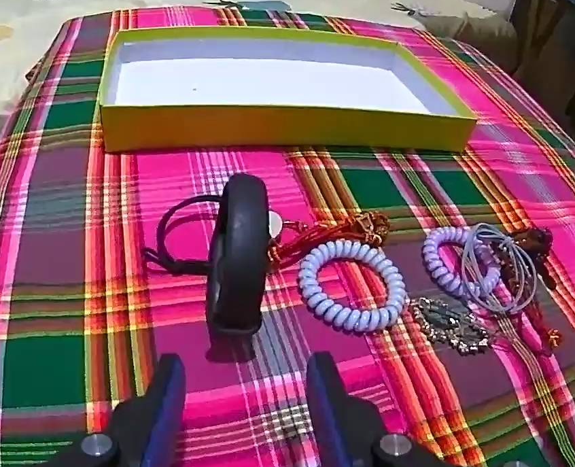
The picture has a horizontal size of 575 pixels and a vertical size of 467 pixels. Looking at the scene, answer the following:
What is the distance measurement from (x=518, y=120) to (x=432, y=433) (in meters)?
0.389

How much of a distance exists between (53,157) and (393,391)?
239mm

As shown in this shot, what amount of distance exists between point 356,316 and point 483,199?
0.167 metres

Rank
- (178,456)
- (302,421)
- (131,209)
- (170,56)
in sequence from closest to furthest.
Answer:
(178,456) → (302,421) → (131,209) → (170,56)

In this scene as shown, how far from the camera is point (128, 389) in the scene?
149mm

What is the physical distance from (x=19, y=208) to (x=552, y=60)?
143.6 centimetres

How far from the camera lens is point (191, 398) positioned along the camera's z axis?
6.04 inches

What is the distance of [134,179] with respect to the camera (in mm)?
234

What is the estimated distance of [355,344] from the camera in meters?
0.186

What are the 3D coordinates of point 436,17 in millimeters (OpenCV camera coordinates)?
(408, -573, 957)

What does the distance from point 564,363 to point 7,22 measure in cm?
92.2

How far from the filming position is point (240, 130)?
0.261 m

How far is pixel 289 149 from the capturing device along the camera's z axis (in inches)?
11.02

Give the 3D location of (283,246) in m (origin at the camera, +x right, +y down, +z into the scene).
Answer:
(-0.002, 0.006, 0.209)

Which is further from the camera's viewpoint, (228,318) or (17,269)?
(17,269)

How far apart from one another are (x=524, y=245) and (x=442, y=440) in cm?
14.2

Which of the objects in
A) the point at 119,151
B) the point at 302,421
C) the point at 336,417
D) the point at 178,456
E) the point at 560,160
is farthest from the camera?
the point at 560,160

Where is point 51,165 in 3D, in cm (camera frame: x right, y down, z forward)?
(-14.6, -4.5, 22.9)

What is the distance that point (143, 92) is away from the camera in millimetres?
304

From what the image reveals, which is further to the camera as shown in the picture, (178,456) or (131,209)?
(131,209)

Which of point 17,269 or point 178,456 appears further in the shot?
point 17,269

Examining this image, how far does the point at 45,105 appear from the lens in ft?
0.905

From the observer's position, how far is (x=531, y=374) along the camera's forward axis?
0.187m
